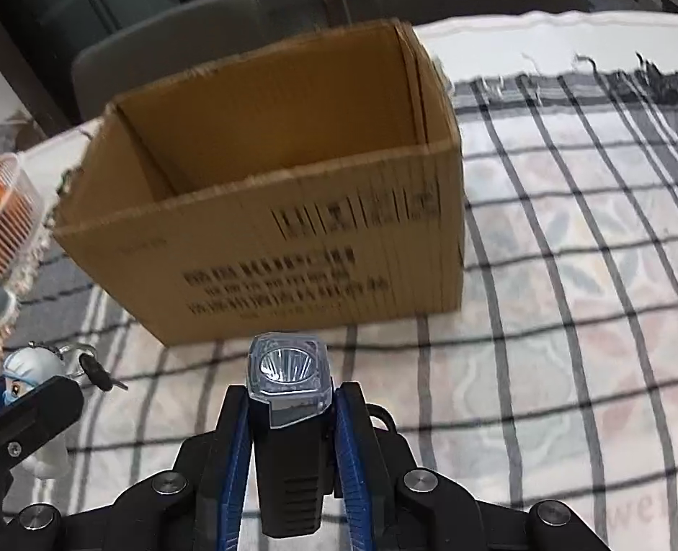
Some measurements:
### Depth to the black flashlight at (290, 436), please.
a) 10.6 cm
b) 5.9 cm
a

### Could you estimate how far the spot at pixel (367, 58) is from the camera?
a) 45.6 cm
b) 18.1 cm
c) 28.8 cm
c

### Depth to the box at (284, 234), please.
a) 22.3 cm
b) 43.1 cm
a

